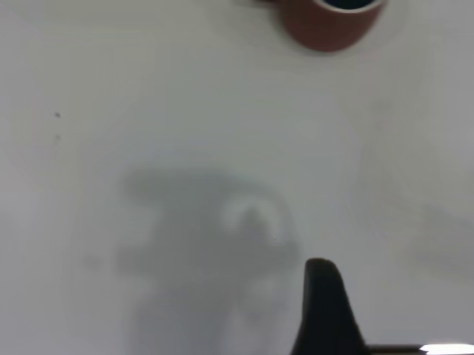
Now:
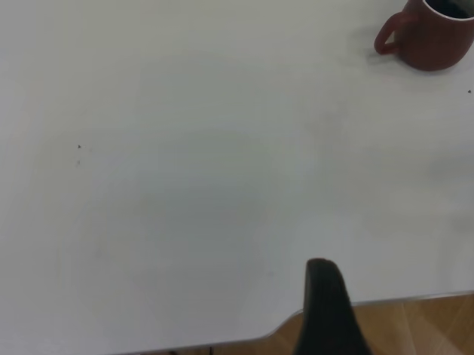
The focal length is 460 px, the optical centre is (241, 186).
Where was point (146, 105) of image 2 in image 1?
[142, 63]
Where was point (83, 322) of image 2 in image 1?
[66, 336]
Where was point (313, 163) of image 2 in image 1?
[342, 172]
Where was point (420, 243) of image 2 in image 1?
[443, 285]
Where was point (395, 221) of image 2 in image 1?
[422, 255]
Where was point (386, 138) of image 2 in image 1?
[437, 146]
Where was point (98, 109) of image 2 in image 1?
[79, 62]
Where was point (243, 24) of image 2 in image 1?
out of view
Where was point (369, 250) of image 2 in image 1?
[385, 287]
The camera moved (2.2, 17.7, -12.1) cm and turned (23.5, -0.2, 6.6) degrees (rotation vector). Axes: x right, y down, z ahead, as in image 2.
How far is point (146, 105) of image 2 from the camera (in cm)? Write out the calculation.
Match in image 1: (142, 63)
Lens distortion: small
With the camera's turn undone = (142, 63) rotated by (-23.5, 0.2, -6.6) degrees = (143, 266)
Parallax in y = 266 − 105 = 161 px
Pixels from centre = 266 − 186 = 80 px
Depth = (focal length × move down − pixels from centre × move ahead) ÷ parallax = (460 × 17.7 − 80 × (-12.1)) ÷ 161 = (8142 − (-968)) ÷ 161 = 9110 ÷ 161 = 56.6 cm
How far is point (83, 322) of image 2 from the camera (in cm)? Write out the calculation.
Match in image 1: (66, 336)
Lens distortion: small
With the camera's turn undone = (66, 336) rotated by (-23.5, 0.2, -6.6) degrees = (55, 621)
Parallax in y = 621 − 322 = 299 px
Pixels from centre = 621 − 186 = 435 px
Depth = (focal length × move down − pixels from centre × move ahead) ÷ parallax = (460 × 17.7 − 435 × (-12.1)) ÷ 299 = (8142 − (-5263.5)) ÷ 299 = 13405.5 ÷ 299 = 44.8 cm
